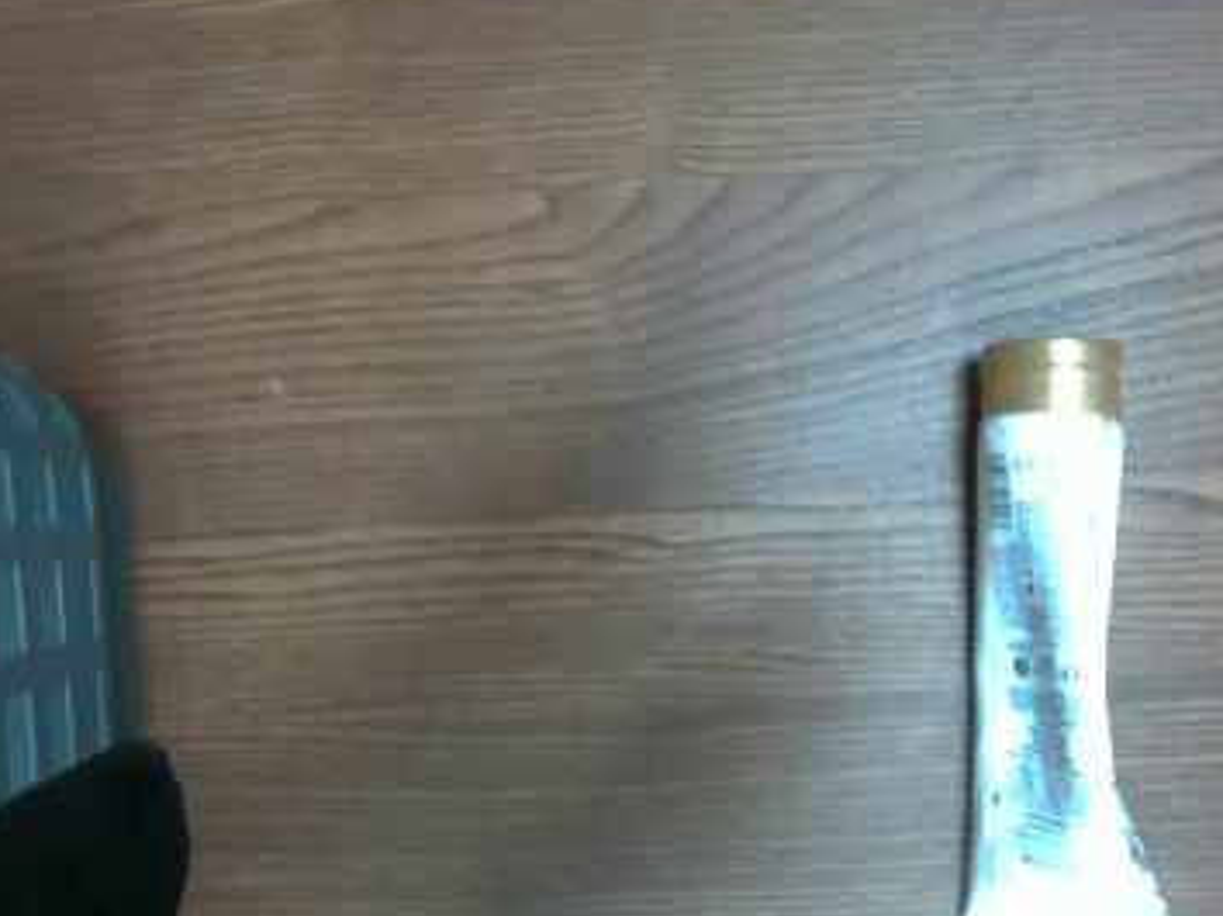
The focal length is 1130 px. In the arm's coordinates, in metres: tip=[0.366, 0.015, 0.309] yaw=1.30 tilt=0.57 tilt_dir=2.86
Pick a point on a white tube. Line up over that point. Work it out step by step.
White tube: at (1069, 910)
Where the gripper would land: (751, 601)
Error right in the picture ≈ 0.104 m
Error up in the picture ≈ -0.097 m
Picture right, in the arm's axes = (cos(yaw), sin(yaw)) = (cos(1.30), sin(1.30)) = (0.267, 0.964)
Picture up, in the arm's axes = (-sin(yaw), cos(yaw)) = (-0.964, 0.267)
Move = error right * picture right + error up * picture up = 0.104 * (0.267, 0.964) + (-0.097) * (-0.964, 0.267) = (0.121, 0.074) m
New position = tip + move = (0.366, 0.015) + (0.121, 0.074) = (0.487, 0.089) m
Distance to move = sqrt(0.121^2 + 0.074^2) = 0.142 m
Lined up already (within 0.02 m)? 0.142 >= 0.02, so no
